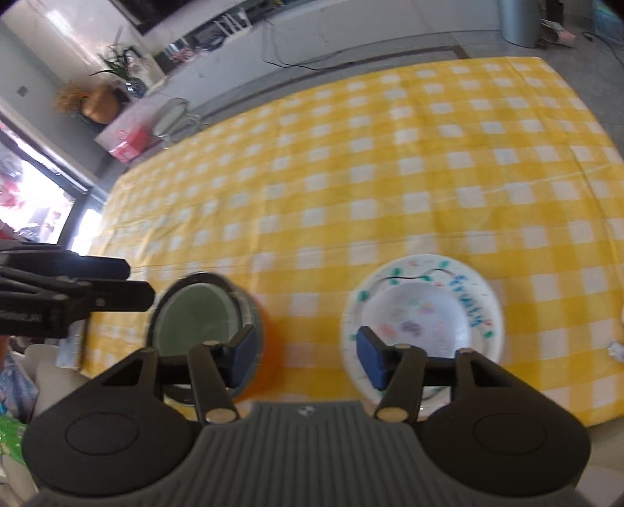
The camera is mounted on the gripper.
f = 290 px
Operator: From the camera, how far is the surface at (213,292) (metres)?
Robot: Around 0.257 m.
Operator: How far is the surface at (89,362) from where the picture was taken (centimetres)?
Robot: The depth is 45.9 cm.
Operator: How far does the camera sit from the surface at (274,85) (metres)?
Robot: I'd estimate 1.447 m.
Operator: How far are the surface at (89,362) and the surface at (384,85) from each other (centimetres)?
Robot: That's roughly 78.7 cm.
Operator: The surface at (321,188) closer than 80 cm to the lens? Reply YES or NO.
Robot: YES
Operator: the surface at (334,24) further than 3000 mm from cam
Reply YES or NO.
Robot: NO
